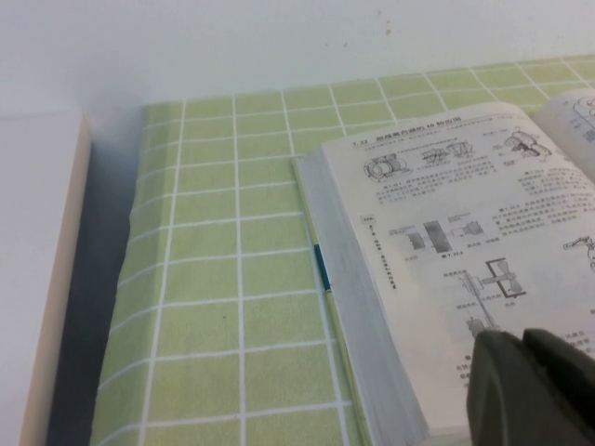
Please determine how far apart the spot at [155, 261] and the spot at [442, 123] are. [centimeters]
approximately 25.3 centimeters

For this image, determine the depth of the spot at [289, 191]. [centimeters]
approximately 44.4 centimeters

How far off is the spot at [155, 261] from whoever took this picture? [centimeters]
approximately 38.9 centimeters

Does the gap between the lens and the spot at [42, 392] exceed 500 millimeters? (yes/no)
no

